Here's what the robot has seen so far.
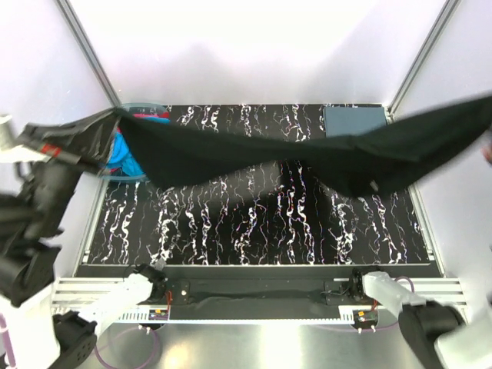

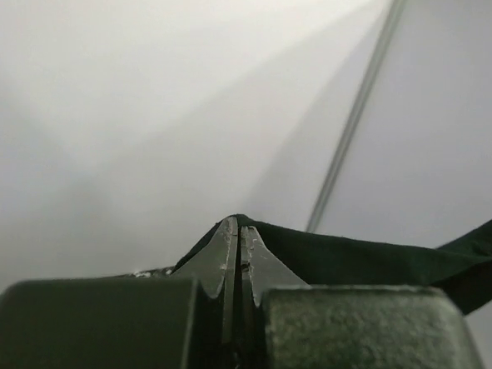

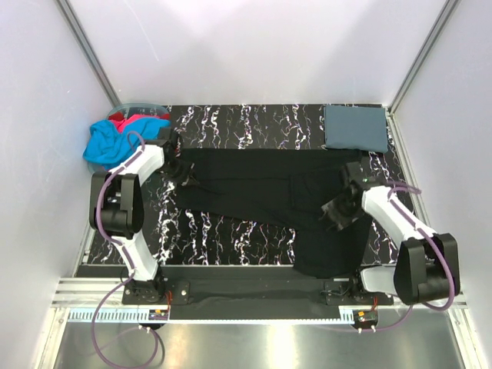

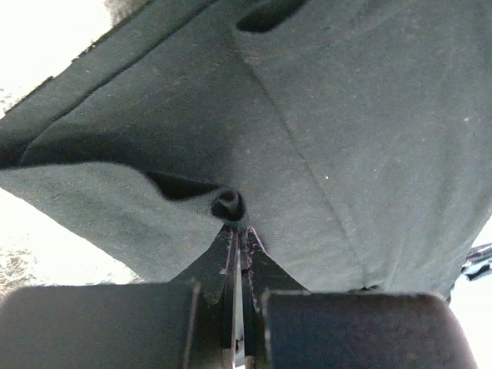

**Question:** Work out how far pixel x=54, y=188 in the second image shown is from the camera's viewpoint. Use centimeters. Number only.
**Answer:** 69.7

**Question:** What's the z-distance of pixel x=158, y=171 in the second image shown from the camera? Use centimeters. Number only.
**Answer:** 81.1

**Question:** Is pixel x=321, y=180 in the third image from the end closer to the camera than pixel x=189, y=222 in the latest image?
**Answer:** No.

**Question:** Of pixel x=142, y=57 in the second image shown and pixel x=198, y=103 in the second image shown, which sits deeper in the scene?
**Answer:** pixel x=198, y=103 in the second image shown

